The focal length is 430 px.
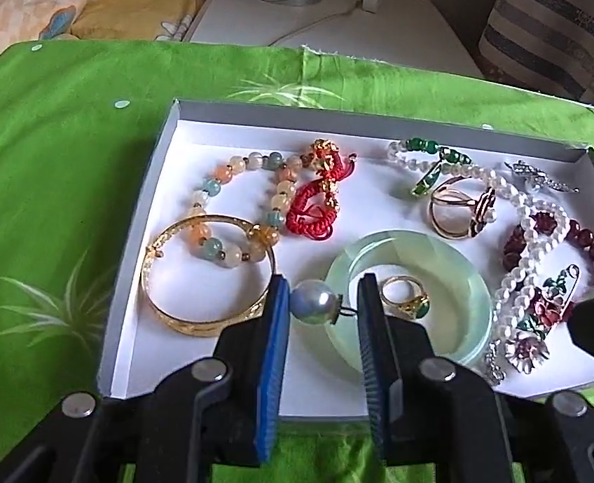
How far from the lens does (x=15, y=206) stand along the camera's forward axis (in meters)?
0.205

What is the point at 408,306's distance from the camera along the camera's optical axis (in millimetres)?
192

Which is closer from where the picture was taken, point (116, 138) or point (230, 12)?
point (116, 138)

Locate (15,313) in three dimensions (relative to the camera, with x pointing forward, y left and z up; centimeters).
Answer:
(16.9, 13.1, -3.8)

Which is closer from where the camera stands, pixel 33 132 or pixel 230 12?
pixel 33 132

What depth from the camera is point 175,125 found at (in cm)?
23.0

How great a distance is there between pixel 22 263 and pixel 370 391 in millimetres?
182

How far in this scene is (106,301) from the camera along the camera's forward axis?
183mm

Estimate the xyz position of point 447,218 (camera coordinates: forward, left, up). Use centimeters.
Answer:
(23.2, -8.4, 1.2)

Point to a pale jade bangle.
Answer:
[456,290]

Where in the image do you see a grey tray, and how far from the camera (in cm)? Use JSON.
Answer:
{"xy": [144, 213], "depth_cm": 18.4}

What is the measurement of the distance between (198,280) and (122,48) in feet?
0.768

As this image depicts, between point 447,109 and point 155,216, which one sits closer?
point 155,216

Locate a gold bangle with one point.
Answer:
(186, 318)

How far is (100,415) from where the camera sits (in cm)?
7.3

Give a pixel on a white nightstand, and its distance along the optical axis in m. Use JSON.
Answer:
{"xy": [340, 24], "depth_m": 0.715}

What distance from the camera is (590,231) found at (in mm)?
230

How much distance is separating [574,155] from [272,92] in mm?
225

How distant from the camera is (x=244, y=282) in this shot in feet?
0.643

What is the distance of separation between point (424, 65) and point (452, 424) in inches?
27.64

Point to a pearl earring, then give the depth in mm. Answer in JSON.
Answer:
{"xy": [316, 302], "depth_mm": 130}

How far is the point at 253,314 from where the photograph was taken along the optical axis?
0.604 feet
